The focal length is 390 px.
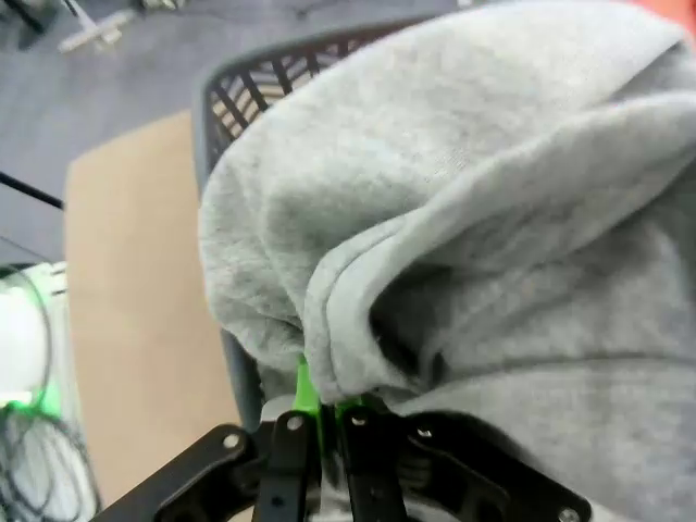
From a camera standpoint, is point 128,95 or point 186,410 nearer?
point 186,410

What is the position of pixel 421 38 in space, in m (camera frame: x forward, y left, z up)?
(0.081, -0.017, 0.055)

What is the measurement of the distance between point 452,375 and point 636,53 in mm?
100

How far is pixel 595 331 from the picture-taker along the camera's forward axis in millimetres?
88

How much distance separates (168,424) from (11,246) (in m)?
1.75

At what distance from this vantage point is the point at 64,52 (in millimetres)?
1499

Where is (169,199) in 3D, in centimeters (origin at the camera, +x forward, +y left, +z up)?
(31.0, 15.3, 6.0)

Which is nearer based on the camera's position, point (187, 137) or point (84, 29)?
point (187, 137)

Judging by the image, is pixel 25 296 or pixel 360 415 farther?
pixel 25 296

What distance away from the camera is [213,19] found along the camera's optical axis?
1406mm

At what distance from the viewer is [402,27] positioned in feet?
0.61

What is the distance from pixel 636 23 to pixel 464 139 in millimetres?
59

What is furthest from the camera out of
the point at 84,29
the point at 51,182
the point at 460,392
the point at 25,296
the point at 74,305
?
the point at 84,29

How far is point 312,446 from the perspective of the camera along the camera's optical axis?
98mm

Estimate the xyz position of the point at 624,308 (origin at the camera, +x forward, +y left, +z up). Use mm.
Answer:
(85, -72, -10)

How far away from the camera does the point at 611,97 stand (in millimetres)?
71

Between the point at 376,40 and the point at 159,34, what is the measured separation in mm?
1793

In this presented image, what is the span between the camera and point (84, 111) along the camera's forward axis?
139.5 cm

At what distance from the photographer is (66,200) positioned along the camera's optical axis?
32.2cm

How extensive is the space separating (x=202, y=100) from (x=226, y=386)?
200 millimetres

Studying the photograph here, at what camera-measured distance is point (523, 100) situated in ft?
0.26

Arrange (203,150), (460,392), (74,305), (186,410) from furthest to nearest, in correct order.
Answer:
(74,305), (186,410), (203,150), (460,392)

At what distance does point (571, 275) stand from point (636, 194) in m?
0.03
